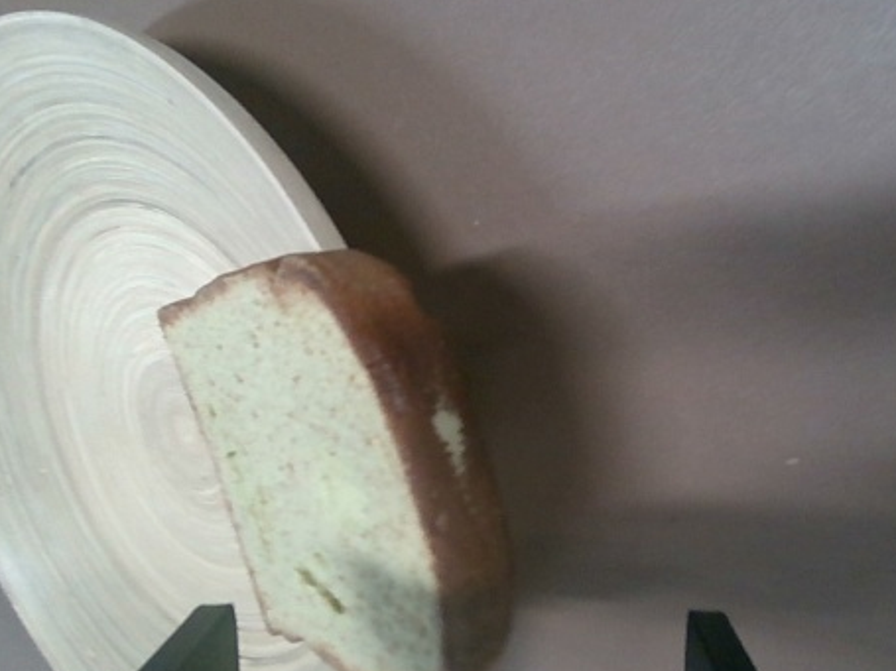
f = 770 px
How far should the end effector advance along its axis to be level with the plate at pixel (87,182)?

around 12.1 cm

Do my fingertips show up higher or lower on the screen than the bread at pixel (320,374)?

lower

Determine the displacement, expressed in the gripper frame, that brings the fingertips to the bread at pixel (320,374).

3.1 cm left; 5.5 cm up; 0.3 cm forward

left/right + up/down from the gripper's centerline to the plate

14.2 cm left; 10.8 cm up

